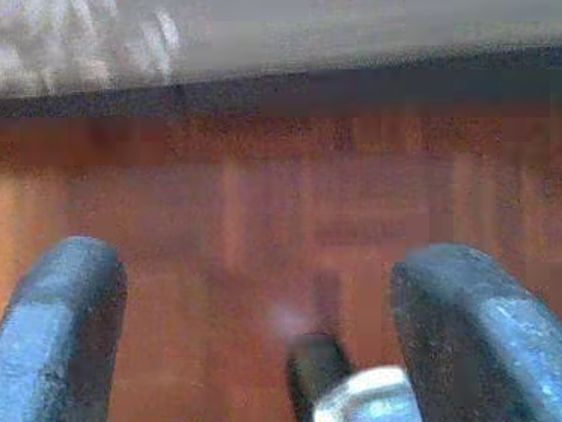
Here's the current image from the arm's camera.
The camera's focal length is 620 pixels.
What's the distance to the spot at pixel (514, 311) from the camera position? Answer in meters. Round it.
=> 0.07
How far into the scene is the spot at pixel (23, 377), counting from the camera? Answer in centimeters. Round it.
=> 6
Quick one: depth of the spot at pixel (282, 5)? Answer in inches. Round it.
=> 15
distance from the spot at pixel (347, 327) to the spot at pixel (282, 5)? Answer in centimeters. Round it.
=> 40
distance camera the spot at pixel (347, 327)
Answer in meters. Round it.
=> 0.68
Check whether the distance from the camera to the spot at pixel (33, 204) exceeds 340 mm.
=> yes
